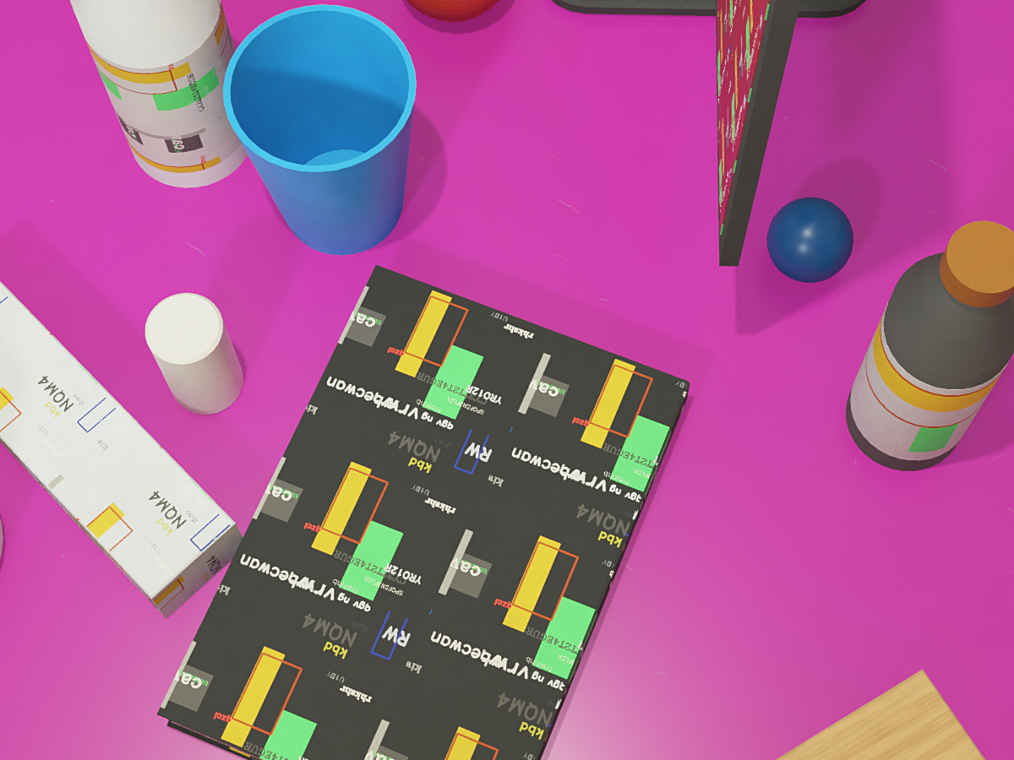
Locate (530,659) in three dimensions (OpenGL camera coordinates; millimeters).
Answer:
(10, -118, -781)

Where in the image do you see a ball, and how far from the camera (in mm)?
(809, 240), 838 mm

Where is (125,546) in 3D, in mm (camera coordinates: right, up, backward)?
(-163, -71, -790)

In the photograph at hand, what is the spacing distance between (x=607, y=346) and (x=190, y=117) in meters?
0.22

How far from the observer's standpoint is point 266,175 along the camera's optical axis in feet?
2.64

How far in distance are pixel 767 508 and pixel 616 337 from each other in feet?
0.35

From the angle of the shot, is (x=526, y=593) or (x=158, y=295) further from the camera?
(x=158, y=295)

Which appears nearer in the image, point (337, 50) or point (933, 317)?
point (933, 317)

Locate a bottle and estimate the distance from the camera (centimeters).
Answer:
(936, 350), 72.3 centimeters

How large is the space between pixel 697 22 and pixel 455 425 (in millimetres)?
254

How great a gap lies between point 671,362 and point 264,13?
27.6cm

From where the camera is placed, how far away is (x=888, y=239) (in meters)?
0.88

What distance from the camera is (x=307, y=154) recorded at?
89.0 cm

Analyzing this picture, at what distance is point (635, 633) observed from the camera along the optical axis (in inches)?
31.84

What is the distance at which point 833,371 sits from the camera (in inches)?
33.62

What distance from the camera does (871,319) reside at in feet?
2.83

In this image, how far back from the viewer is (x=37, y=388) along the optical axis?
2.683 feet

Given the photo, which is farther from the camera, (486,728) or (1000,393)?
(1000,393)

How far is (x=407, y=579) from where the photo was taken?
0.80 metres
